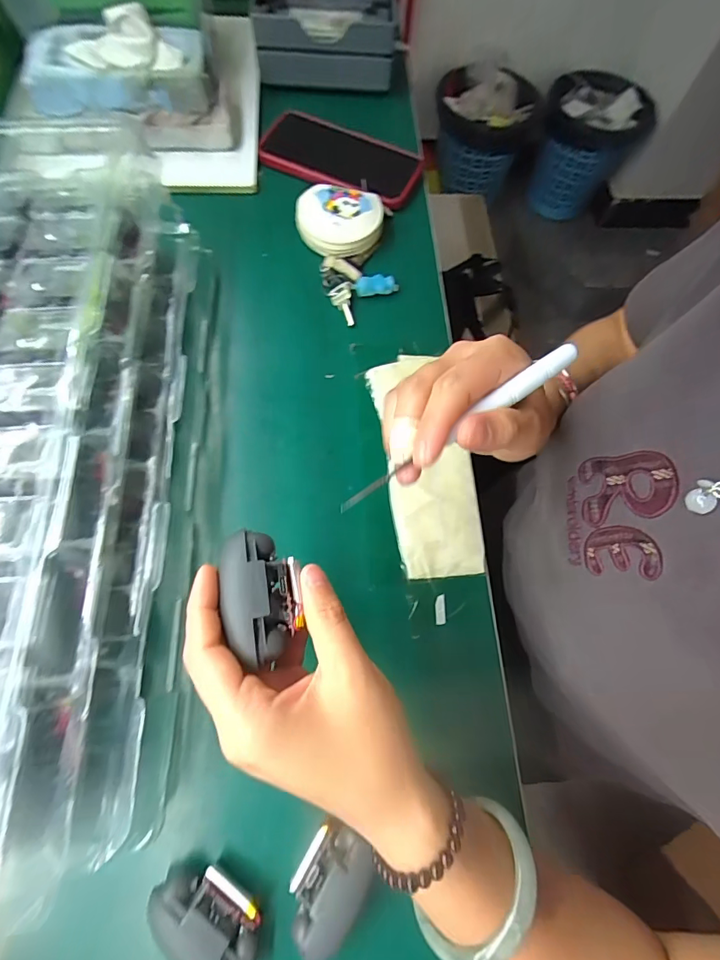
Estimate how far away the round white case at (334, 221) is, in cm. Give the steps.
Edges: (294, 219), (384, 219)
True size ≈ 8.9 cm
Size in the image = 384 - 294 = 90 px
Focal length ≈ 430 px
Distance from the camera = focal length · true size / size in the image = 430 · 8.9 / 90 = 42.5 cm
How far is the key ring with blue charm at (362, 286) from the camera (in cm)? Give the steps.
Edges: (321, 264), (398, 290)
True size ≈ 7.7 cm
Size in the image = √((398 - 321)² + (290 - 264)²) = 81 px
Distance from the camera = focal length · true size / size in the image = 430 · 7.7 / 81 = 40.9 cm
